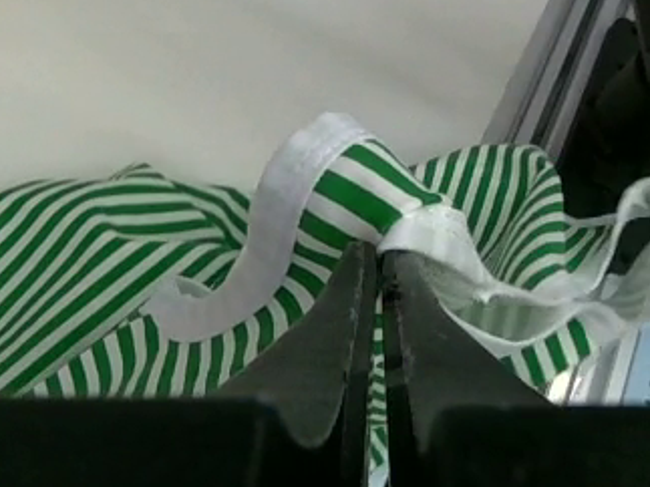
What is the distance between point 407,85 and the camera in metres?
0.48

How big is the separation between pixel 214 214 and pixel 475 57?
0.21 metres

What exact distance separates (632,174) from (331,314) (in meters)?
0.41

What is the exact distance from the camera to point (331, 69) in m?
0.47

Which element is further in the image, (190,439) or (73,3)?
(73,3)

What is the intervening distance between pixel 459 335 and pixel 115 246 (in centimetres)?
29.9

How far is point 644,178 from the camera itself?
45.9cm

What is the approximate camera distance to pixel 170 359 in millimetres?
348

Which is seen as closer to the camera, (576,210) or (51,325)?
(51,325)

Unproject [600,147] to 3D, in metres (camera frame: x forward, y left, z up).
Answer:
(0.473, -0.172, 0.059)

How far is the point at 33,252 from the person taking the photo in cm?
37.1

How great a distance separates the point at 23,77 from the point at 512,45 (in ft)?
0.99

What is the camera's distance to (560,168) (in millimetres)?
474

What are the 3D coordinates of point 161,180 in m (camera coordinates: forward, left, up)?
(0.401, 0.081, 0.033)

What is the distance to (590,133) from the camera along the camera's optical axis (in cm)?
47.7

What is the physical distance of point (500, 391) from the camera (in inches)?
3.23

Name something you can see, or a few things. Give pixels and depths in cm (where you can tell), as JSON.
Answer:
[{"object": "strap", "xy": [393, 224]}, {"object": "striped cloth", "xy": [13, 284], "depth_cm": 36.4}]

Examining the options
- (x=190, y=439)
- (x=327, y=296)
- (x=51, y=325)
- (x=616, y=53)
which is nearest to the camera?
(x=190, y=439)
